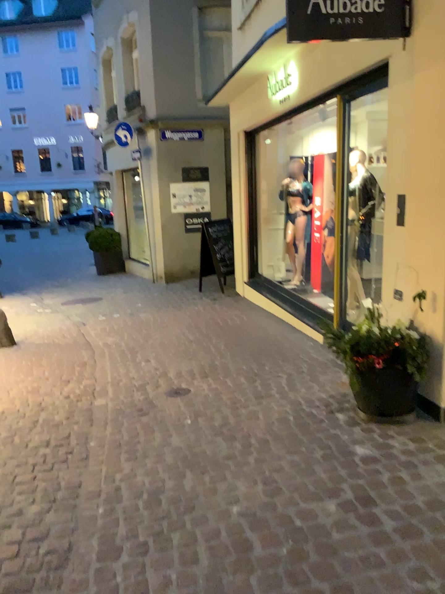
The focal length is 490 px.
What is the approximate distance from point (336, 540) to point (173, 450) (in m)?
1.15

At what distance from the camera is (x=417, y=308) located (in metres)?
3.14

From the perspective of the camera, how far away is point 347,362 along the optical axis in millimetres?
3146

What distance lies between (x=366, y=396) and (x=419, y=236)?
3.42 feet

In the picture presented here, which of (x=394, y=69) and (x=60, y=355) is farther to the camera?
(x=60, y=355)

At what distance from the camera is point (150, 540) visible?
2.04m

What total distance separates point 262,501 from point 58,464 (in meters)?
1.20

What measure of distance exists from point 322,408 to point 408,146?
5.74 feet

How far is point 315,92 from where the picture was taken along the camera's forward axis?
4.48 metres

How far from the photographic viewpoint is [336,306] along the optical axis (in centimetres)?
463

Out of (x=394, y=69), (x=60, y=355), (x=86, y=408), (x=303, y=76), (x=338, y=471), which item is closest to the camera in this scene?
(x=338, y=471)

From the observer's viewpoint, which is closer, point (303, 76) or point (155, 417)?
point (155, 417)

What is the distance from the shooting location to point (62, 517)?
2238mm

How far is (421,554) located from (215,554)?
782 millimetres

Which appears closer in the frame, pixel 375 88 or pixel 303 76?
pixel 375 88

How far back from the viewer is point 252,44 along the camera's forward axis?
4.83 metres

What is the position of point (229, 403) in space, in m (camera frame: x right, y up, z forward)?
(0.06, -0.80, 3.47)

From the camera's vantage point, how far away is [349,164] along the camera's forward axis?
4262 mm

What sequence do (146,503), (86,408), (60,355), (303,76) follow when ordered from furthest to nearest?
(60,355), (303,76), (86,408), (146,503)

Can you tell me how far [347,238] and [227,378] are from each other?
1635 millimetres

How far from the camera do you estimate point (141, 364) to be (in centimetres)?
455

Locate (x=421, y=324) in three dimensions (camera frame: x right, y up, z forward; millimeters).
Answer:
(1266, -217, 3104)

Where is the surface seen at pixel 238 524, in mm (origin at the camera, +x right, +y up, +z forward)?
(74, -998, 2098)
